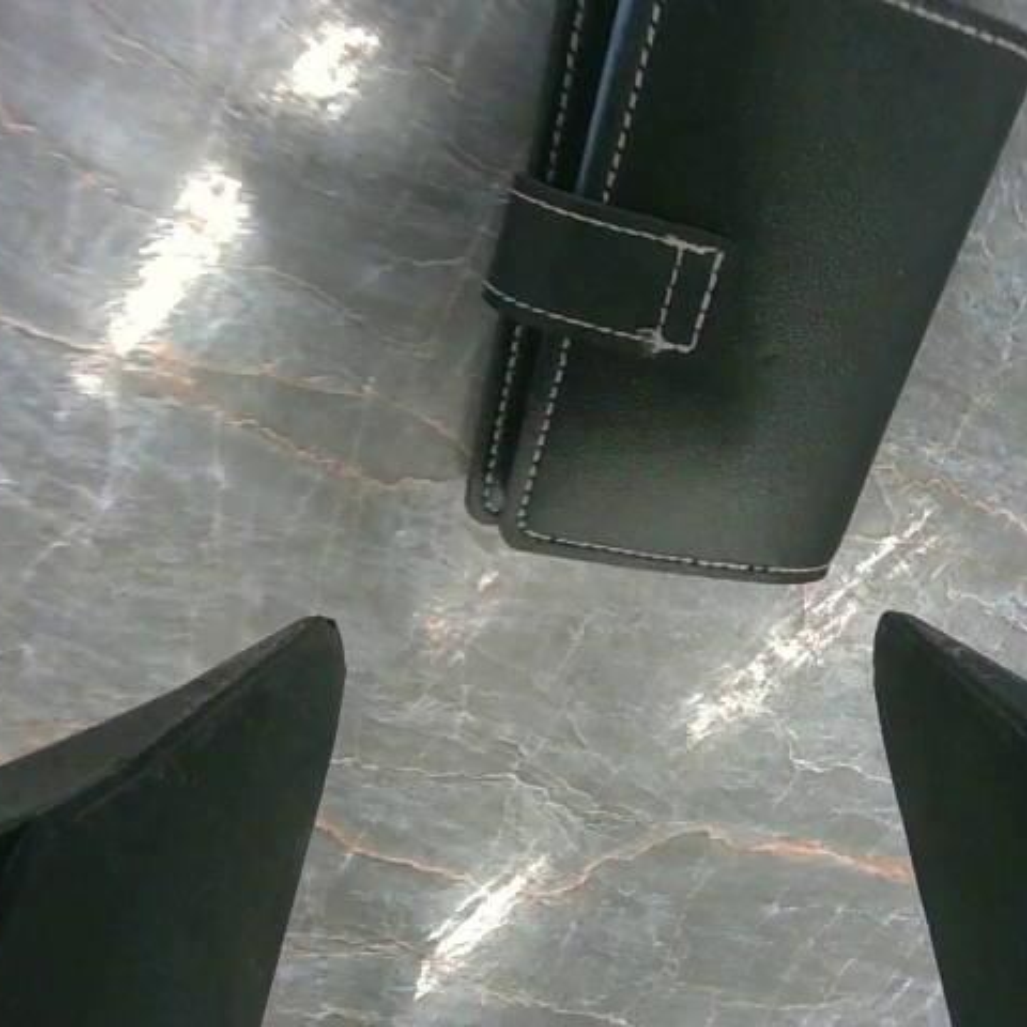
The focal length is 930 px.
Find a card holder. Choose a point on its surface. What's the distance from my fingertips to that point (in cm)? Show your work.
Where the fingertips would meet: at (603, 632), depth ≈ 14.9 cm
Card holder: at (743, 202), depth ≈ 14.7 cm
Ahead = object depth - fingertip depth = 14.7 - 14.9 = -0.2 cm
Right of the fingertips ≈ 2.2 cm
Down from the fingertips ≈ -6.8 cm
Total distance = √(ahead² + right² + down²) = √((-0.2)² + 2.2² + (-6.8)²) = 7.1 cm
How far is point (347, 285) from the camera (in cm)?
16.6
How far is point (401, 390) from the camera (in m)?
0.177
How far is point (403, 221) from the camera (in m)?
0.162
